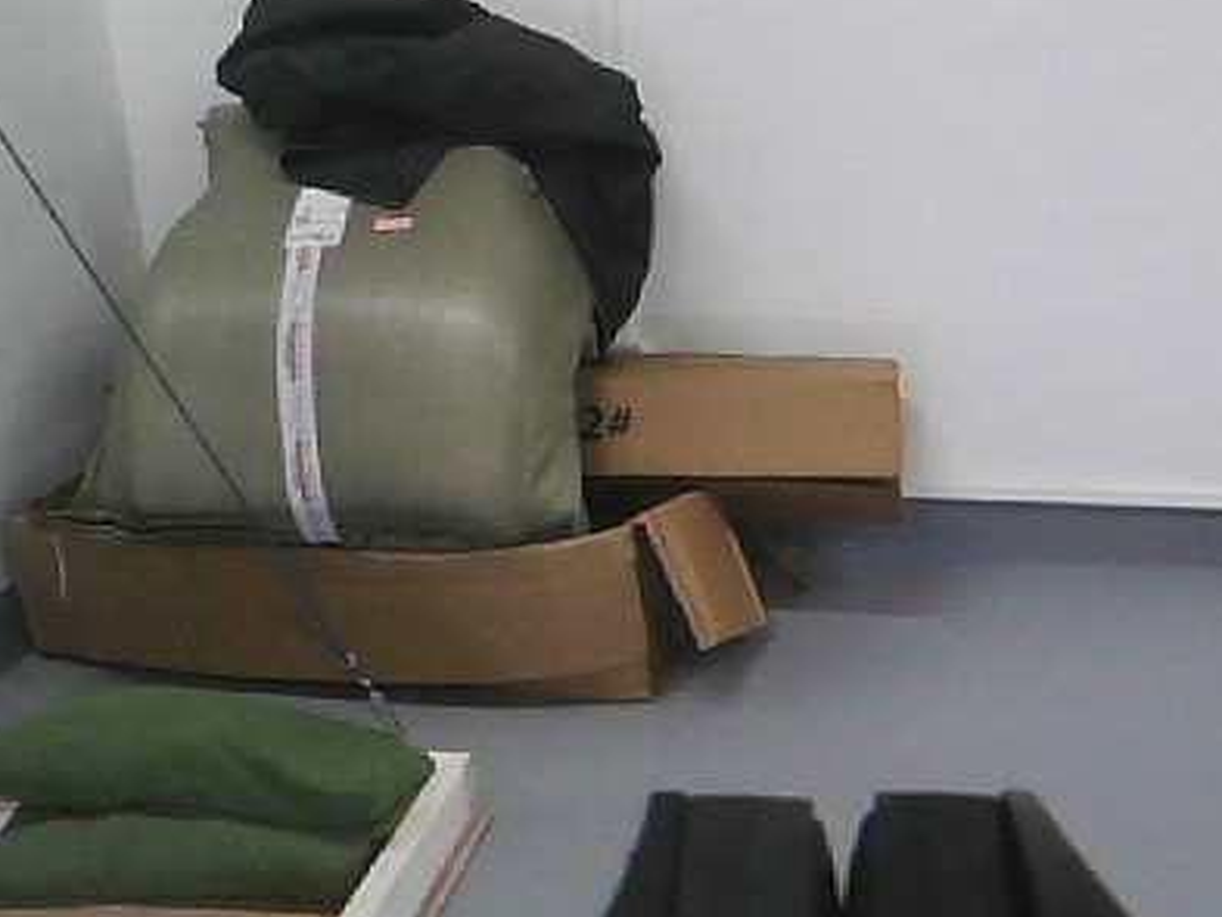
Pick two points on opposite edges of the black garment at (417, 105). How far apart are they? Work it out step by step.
True size: about 61.0 cm
Opposite edges: (242, 16), (652, 226)
Size in pixels = sqrt((652 - 242)^2 + (226 - 16)^2) = 461 px
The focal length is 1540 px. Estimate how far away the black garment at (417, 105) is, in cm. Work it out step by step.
Distance from the camera = focal length * true size / size in pixels = 1540 * 61.0 / 461 = 203.8 cm
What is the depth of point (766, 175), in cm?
234.6
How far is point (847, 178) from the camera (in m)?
2.335
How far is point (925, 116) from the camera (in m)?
2.293
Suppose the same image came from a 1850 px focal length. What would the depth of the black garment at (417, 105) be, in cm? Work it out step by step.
Distance from the camera = focal length * true size / size in pixels = 1850 * 61.0 / 461 = 244.8 cm
